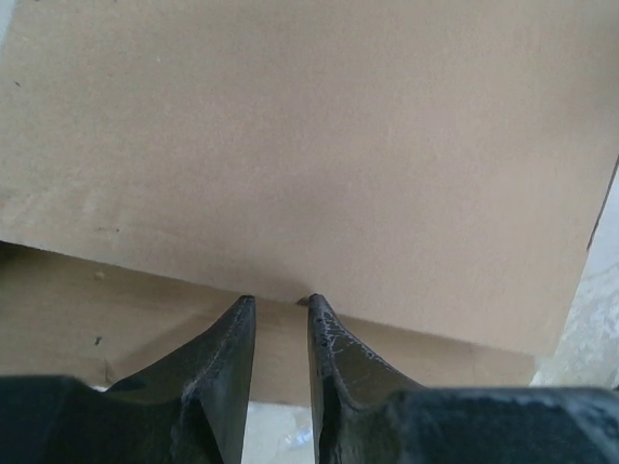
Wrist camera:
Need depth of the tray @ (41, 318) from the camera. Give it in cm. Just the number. 15.8
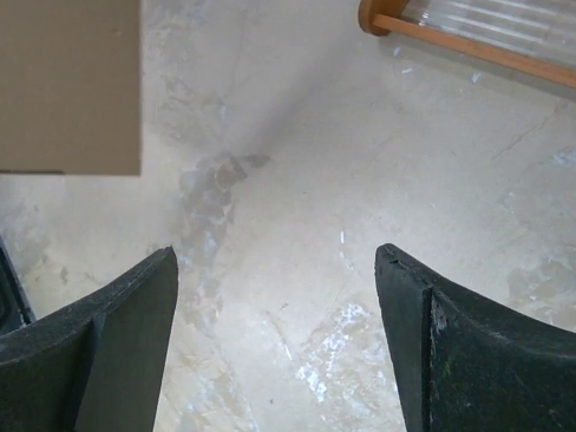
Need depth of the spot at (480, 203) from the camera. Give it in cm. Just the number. 31.0
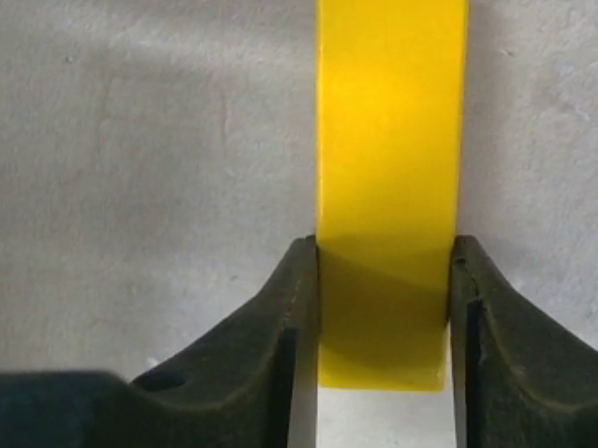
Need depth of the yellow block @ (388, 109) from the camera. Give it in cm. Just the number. 13.2
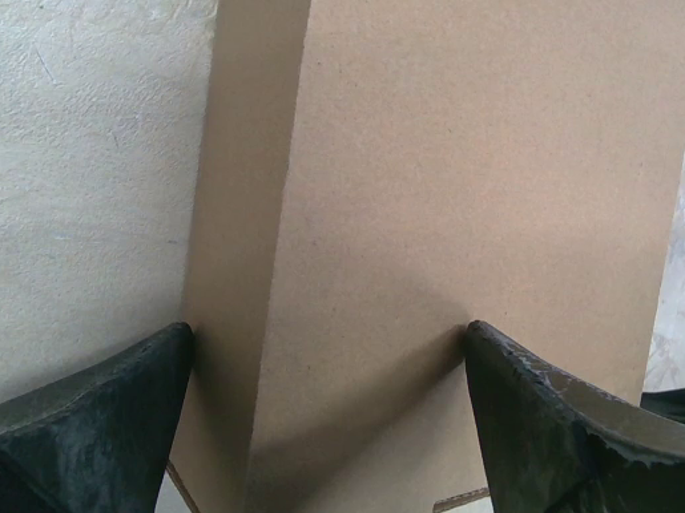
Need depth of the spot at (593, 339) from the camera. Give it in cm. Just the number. 18.2
